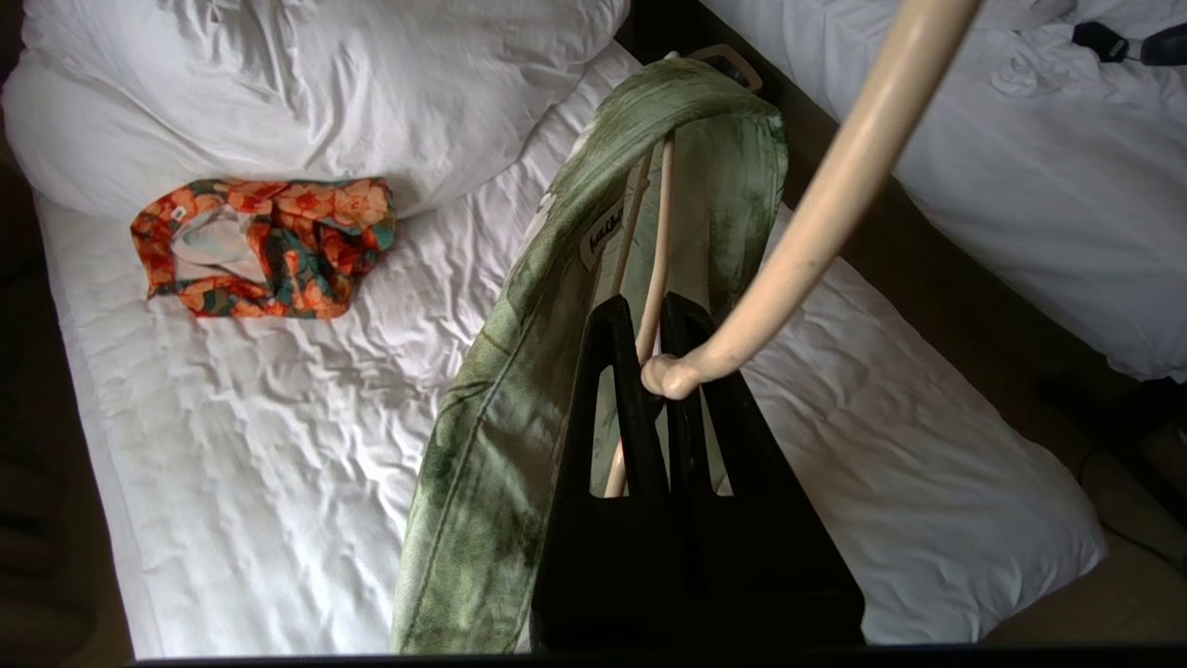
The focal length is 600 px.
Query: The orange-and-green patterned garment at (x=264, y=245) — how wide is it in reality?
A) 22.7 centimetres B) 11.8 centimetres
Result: A) 22.7 centimetres
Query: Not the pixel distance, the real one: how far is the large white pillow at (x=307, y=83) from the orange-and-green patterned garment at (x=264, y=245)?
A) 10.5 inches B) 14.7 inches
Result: A) 10.5 inches
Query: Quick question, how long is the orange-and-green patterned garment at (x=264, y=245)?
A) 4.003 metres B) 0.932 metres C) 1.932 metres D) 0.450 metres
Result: D) 0.450 metres
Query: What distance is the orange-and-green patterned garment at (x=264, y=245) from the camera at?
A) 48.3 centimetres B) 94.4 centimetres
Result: B) 94.4 centimetres
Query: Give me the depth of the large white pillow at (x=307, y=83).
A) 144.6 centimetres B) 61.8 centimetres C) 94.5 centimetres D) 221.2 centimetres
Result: C) 94.5 centimetres
